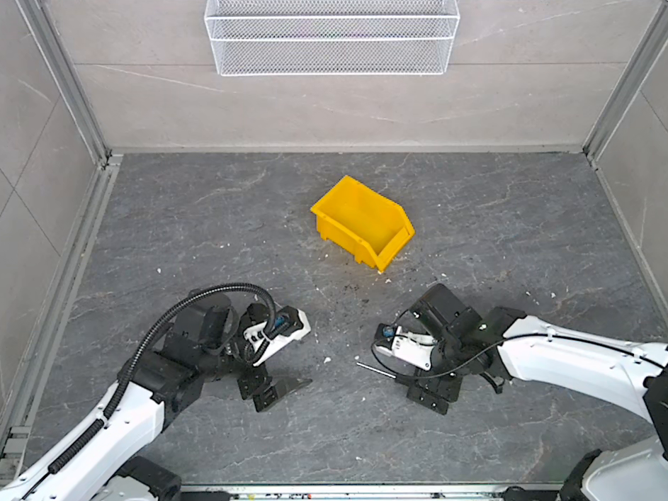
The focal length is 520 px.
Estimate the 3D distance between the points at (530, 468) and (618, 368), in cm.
39.5
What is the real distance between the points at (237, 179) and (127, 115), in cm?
29.9
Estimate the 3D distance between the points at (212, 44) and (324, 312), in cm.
52.9
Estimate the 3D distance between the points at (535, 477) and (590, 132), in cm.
80.2
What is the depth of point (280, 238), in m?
1.08
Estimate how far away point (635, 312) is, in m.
0.97
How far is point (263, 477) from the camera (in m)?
0.79
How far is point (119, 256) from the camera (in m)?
1.05
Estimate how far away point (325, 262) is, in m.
1.04
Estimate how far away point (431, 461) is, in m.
0.81
